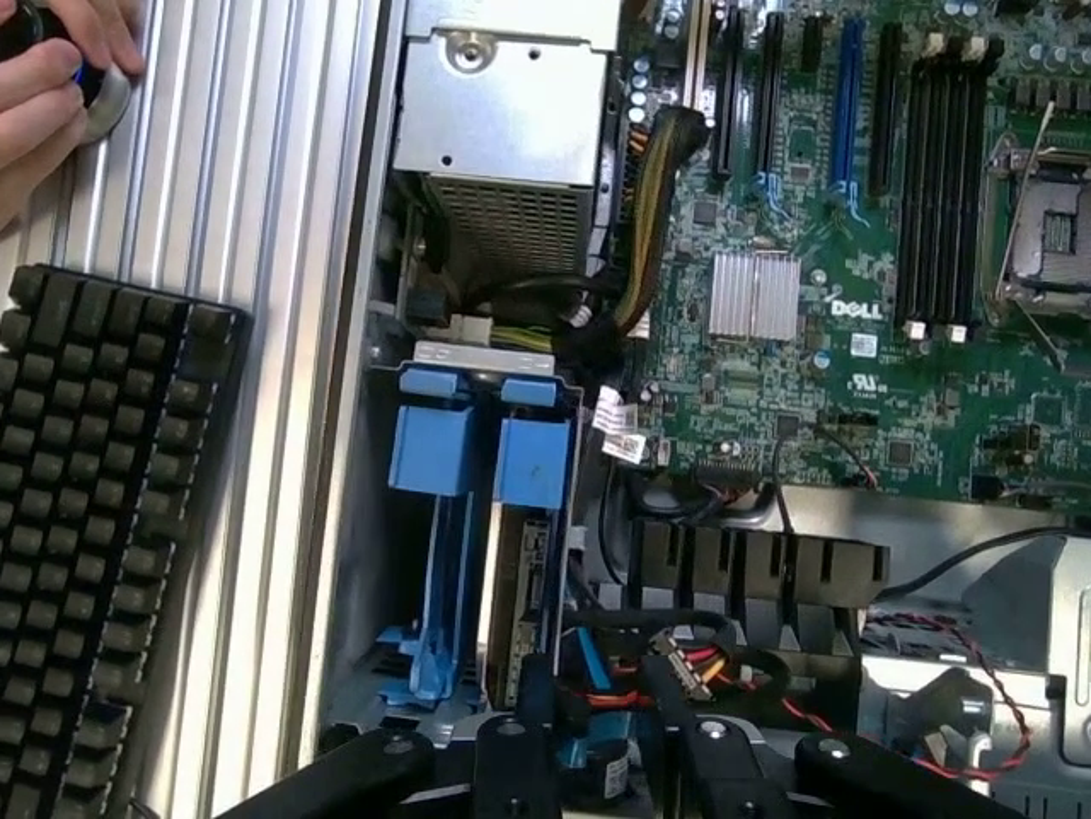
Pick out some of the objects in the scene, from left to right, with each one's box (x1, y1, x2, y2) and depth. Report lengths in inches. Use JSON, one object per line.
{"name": "black keyboard", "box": [0, 266, 249, 819], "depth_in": 13.3}
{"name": "silver heat sink", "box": [394, 0, 621, 275], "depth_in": 8.1}
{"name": "green motherboard", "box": [627, 0, 1091, 510], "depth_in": 13.5}
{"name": "silver heat sink", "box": [709, 253, 801, 341], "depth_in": 13.2}

